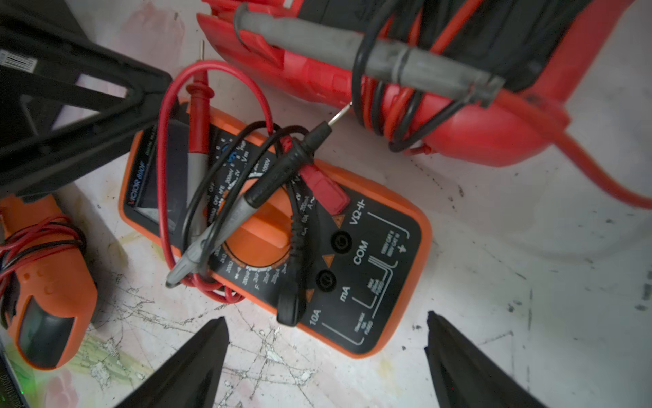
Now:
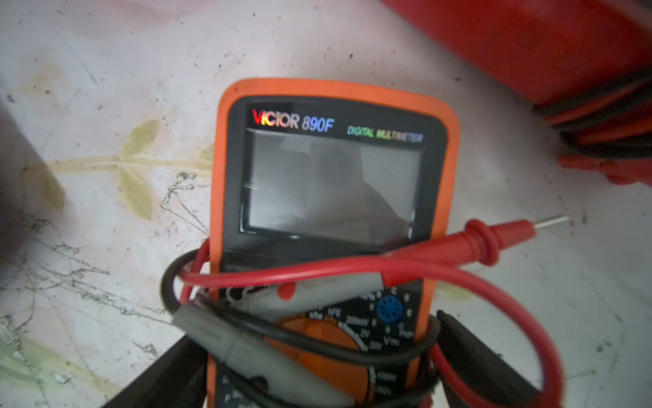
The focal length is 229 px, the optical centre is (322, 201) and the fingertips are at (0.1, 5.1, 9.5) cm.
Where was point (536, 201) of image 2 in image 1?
[415, 186]
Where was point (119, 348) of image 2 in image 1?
[166, 352]
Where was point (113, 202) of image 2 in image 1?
[150, 255]
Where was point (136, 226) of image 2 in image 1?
[162, 268]
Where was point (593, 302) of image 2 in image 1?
[491, 265]
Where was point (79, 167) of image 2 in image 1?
[132, 238]
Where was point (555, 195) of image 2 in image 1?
[429, 178]
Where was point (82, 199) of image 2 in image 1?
[135, 257]
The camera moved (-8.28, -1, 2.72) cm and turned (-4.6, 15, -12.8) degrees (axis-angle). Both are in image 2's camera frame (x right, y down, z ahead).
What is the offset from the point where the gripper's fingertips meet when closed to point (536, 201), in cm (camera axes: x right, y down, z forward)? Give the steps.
Same point in image 1: (415, 186)
Lens distortion: small
Without the rotation = (415, 186) rotated by (4.6, -15, 12.8) degrees = (354, 182)
Shift in x = 354 - 536 = -182 px
Pixels from centre = 354 - 322 = 32 px
Depth = (focal length × move right - pixels from centre × move ahead) / shift = (229 × (-8.28) - 32 × 2.72) / (-182) = (-1896.12 - 87.04) / (-182) = -1983.16 / (-182) = 10.9 cm
Right of the camera = (x - centre x) × depth / focal length = (536 - 322) × 10.9 / 229 = 10.2 cm
Down from the camera = (y - centre y) × depth / focal length = (201 - 201) × 10.9 / 229 = 0.0 cm
Offset = (right, down, depth) - fingertips = (10.2, 0.0, 10.9) - (0.1, 5.1, 9.5) = (10.1, -5.1, 1.4) cm
Between the fingers? no
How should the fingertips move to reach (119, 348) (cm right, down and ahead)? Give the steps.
Same point in image 1: (166, 352)
Lens distortion: small
Without the rotation = (166, 352) rotated by (4.6, -15, 12.8) degrees = (30, 311)
Shift in x = 30 - 119 = -89 px
Pixels from centre = 30 - 322 = -292 px
Depth = (focal length × move right - pixels from centre × move ahead) / shift = (229 × (-8.28) - (-292) × 2.72) / (-89) = (-1896.12 - (-794.24)) / (-89) = -1101.88 / (-89) = 12.4 cm
Right of the camera ≈ -11.0 cm
Down from the camera ≈ 7.4 cm
Offset = (right, down, depth) - fingertips = (-11.0, 7.4, 12.4) - (0.1, 5.1, 9.5) = (-11.1, 2.3, 2.9) cm
Between the fingers? no
